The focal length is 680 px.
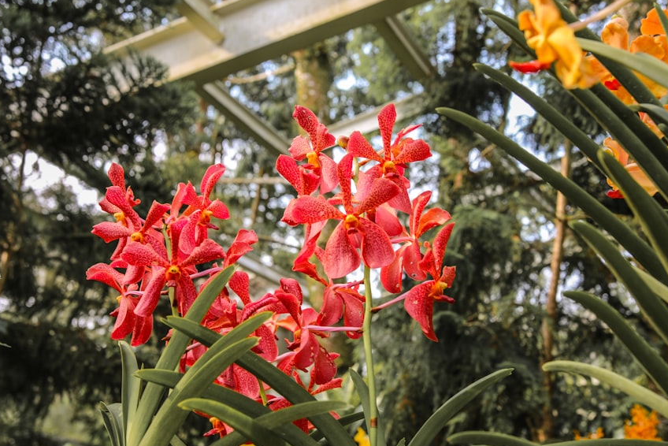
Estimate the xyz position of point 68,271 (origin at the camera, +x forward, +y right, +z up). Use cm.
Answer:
(266, -104, -19)

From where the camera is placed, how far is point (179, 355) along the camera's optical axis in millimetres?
510

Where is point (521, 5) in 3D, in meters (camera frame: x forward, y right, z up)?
(3.40, 0.94, 1.09)

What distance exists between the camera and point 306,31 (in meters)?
2.66

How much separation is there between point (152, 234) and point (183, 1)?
2.22 m

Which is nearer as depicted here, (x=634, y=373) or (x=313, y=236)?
(x=313, y=236)

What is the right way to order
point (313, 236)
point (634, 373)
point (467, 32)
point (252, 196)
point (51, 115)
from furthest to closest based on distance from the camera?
point (252, 196), point (467, 32), point (634, 373), point (51, 115), point (313, 236)

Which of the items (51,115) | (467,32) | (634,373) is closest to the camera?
(51,115)

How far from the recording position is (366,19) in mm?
2630

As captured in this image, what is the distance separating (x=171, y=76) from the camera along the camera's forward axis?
290cm

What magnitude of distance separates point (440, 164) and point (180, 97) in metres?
1.30

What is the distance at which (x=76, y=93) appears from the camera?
2.43 metres

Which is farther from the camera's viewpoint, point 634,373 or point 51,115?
point 634,373

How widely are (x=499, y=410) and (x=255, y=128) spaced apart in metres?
1.68

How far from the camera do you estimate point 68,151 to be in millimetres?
2486

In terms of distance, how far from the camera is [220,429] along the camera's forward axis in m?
0.60

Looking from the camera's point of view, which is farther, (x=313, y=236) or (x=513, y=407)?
(x=513, y=407)

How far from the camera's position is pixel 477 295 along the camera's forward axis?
9.37ft

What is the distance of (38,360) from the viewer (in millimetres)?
2537

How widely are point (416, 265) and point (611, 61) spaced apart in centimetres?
24

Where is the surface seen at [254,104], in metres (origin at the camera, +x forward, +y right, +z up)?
(6.75, -0.79, 1.18)

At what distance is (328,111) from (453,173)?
2.60 ft

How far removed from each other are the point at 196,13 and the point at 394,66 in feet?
4.17
